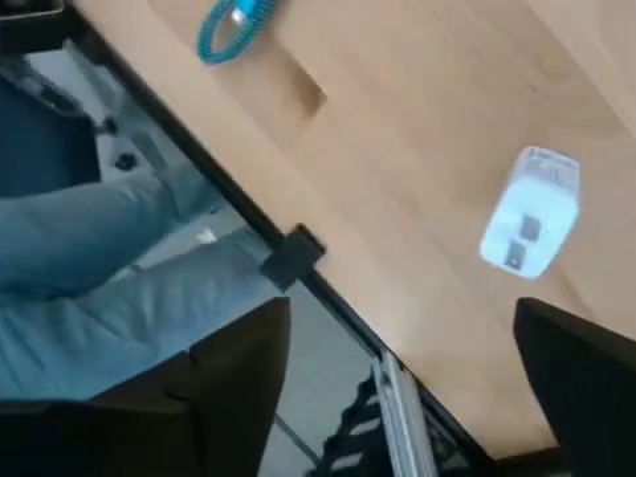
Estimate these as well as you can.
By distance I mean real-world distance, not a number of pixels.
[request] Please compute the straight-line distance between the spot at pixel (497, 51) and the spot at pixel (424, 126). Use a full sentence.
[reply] The distance from the spot at pixel (497, 51) to the spot at pixel (424, 126) is 46 millimetres.
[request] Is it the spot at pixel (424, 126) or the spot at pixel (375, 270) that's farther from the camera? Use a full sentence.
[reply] Of the spot at pixel (424, 126) and the spot at pixel (375, 270), the one with the larger depth is the spot at pixel (375, 270).
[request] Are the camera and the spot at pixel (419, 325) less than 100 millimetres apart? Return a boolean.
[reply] false
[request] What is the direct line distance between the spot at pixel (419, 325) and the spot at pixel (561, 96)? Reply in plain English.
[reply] Straight-line distance, the spot at pixel (419, 325) to the spot at pixel (561, 96): 156 millimetres.
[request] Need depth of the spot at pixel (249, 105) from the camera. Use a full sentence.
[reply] The distance between the lens and the spot at pixel (249, 105) is 249 millimetres.
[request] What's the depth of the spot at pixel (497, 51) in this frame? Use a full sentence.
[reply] The spot at pixel (497, 51) appears at a camera distance of 172 millimetres.
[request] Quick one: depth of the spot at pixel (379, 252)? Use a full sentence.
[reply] The z-distance from the camera to the spot at pixel (379, 252) is 256 millimetres.
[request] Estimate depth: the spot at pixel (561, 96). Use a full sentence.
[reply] From the viewpoint of this photo, the spot at pixel (561, 96) is 168 millimetres away.
